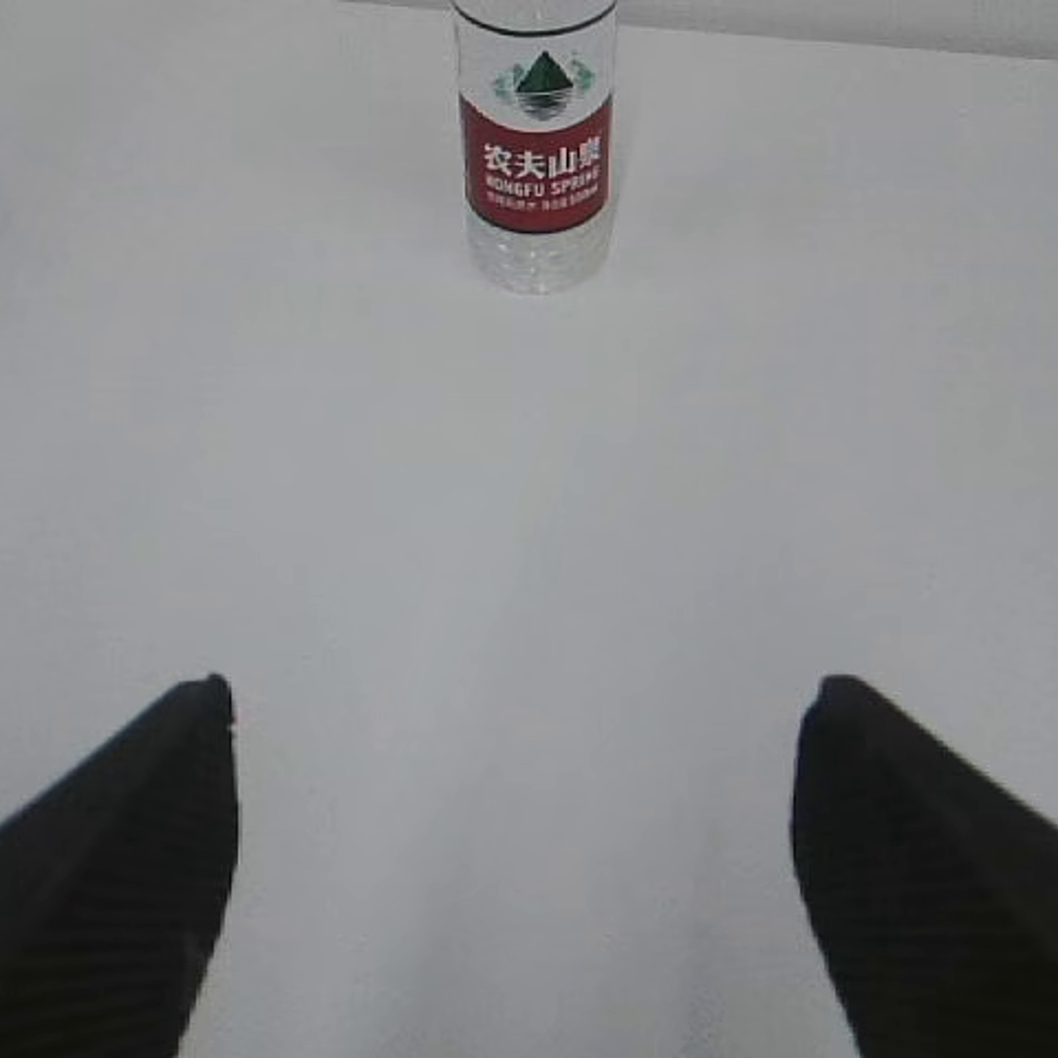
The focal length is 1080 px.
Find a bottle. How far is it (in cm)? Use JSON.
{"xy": [536, 56], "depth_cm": 39.3}
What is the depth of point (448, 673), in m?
0.37
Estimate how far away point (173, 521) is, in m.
0.41
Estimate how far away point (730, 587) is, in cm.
39.0
